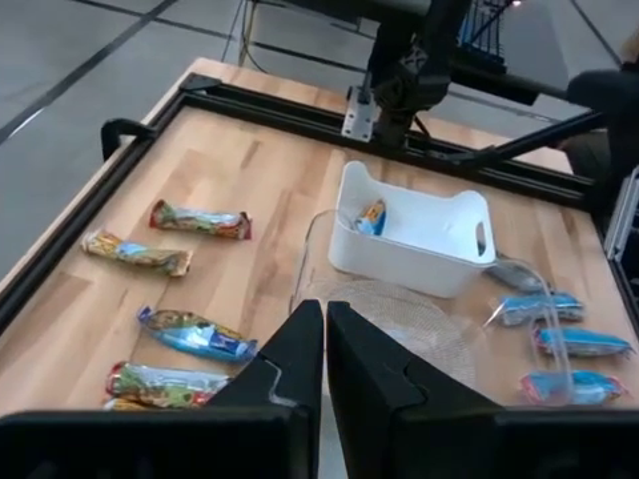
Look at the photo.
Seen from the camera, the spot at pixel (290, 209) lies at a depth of 0.62m.
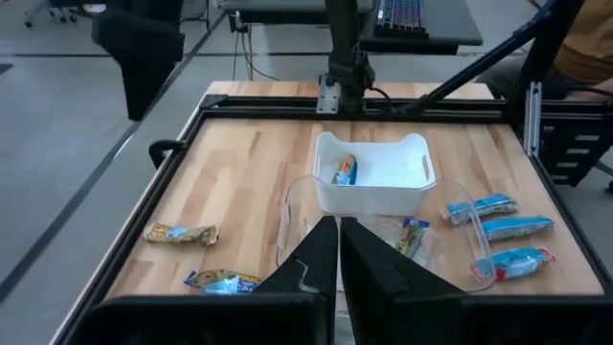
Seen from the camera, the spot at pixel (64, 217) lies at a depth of 1.69m.
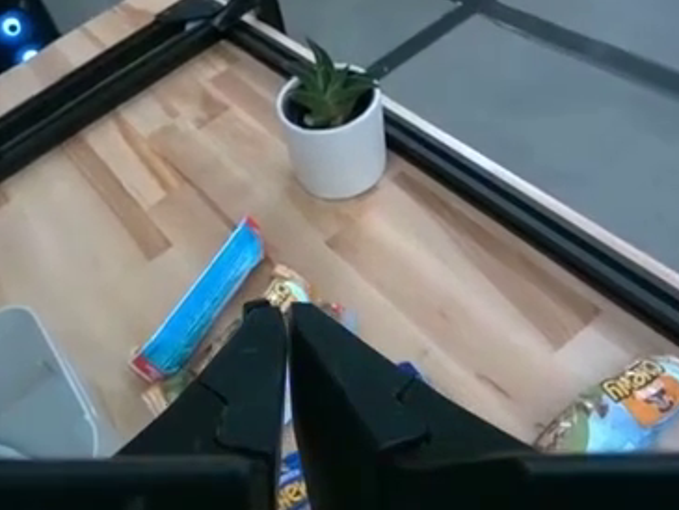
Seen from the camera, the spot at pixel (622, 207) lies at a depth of 1.48m.
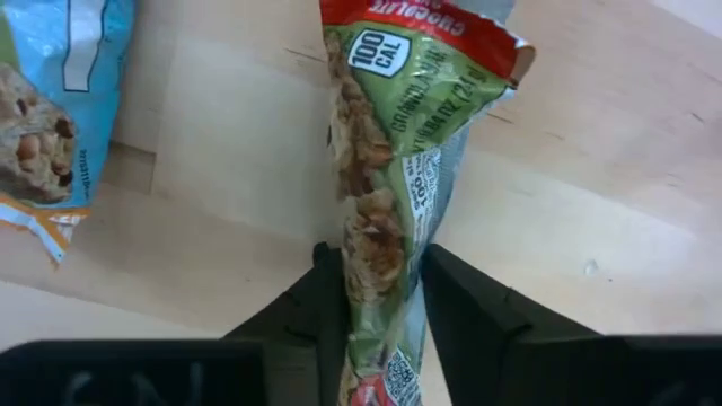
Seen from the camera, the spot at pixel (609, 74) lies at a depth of 0.09m.
